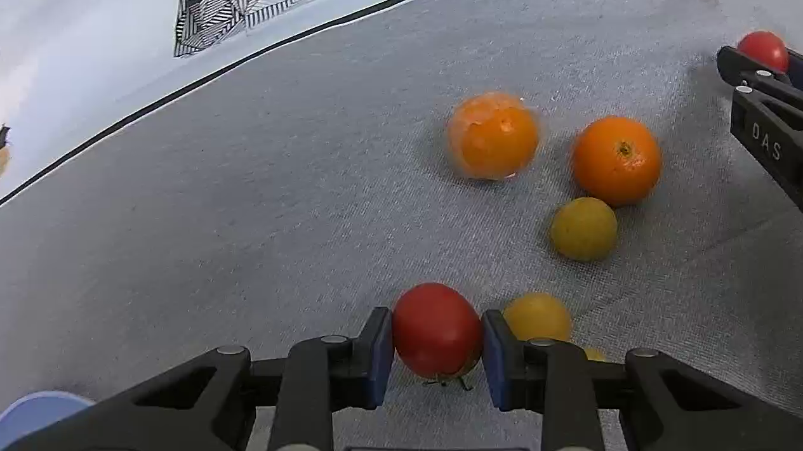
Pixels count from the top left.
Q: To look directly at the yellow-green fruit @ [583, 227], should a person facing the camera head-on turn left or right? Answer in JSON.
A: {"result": "left"}
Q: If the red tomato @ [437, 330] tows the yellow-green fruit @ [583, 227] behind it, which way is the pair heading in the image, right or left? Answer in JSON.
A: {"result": "left"}
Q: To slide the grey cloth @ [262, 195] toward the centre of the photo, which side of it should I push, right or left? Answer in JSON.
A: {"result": "left"}
